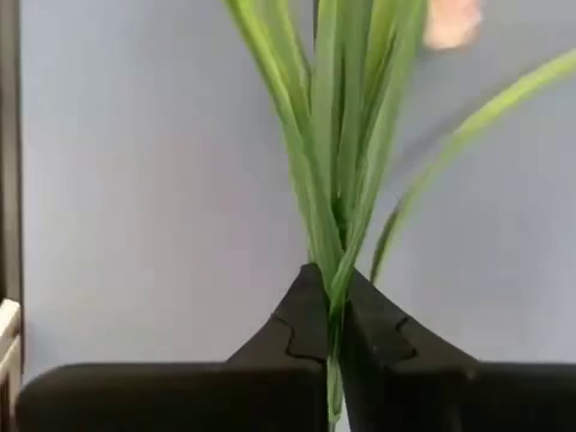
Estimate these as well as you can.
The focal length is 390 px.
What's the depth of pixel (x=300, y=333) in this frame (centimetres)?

It's roughly 6.7 cm from the lens.

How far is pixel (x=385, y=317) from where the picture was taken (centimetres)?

Approximately 7.3 cm.

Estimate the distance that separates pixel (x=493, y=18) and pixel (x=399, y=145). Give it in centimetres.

Straight line: 4.5 cm.

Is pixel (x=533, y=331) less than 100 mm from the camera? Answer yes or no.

No

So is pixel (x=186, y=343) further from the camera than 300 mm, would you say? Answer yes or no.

No

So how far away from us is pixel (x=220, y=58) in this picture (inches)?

5.2 in or so.

